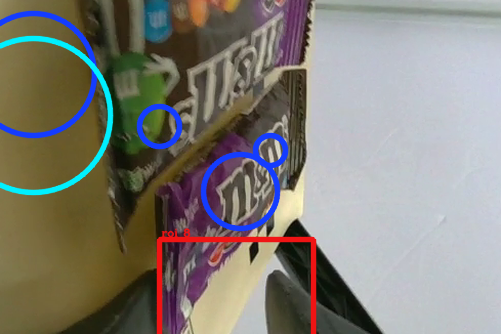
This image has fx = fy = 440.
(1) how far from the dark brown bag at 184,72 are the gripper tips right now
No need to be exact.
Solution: 7 cm
